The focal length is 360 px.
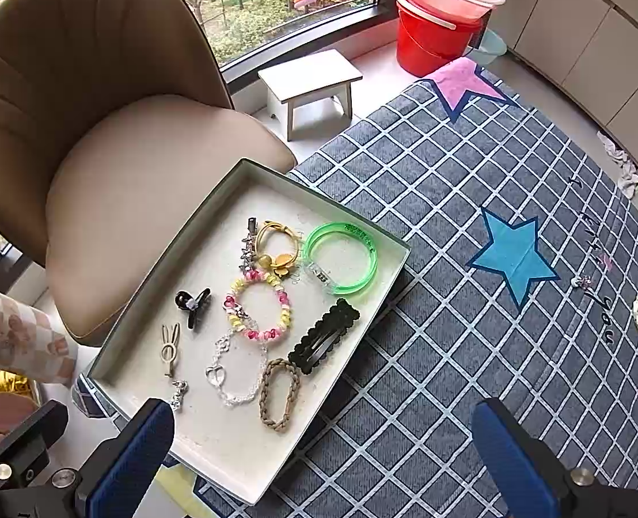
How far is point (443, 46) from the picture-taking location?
111.4 cm

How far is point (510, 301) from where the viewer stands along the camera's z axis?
367mm

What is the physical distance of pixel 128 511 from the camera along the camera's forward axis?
2.75 inches

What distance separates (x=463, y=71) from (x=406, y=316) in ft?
1.49

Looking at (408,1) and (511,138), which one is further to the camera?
(408,1)

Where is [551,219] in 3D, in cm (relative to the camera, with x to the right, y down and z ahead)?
(31.9, -6.4, 41.4)

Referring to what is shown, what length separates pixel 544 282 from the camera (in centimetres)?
37.8

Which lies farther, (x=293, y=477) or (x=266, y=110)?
(x=266, y=110)

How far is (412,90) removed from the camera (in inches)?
19.16

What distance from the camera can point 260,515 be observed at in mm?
277

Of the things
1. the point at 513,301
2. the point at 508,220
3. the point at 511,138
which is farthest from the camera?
the point at 511,138

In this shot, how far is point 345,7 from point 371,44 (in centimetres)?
22.5

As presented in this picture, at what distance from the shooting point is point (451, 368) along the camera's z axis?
0.34 meters

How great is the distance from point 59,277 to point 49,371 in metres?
0.48

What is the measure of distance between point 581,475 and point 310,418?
0.26 meters

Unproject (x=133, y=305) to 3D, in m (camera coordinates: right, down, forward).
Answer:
(-0.190, 0.043, 0.326)

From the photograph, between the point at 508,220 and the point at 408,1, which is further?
the point at 408,1

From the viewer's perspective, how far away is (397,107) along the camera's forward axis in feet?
1.53

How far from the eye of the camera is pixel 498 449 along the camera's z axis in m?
0.09

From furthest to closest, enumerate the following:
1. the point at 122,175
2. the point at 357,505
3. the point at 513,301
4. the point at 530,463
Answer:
the point at 122,175, the point at 513,301, the point at 357,505, the point at 530,463

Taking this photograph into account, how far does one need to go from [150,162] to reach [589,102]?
1821 mm

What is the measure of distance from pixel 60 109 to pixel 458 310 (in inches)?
31.21

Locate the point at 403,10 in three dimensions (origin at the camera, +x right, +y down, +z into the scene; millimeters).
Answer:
(305, -942, 1058)
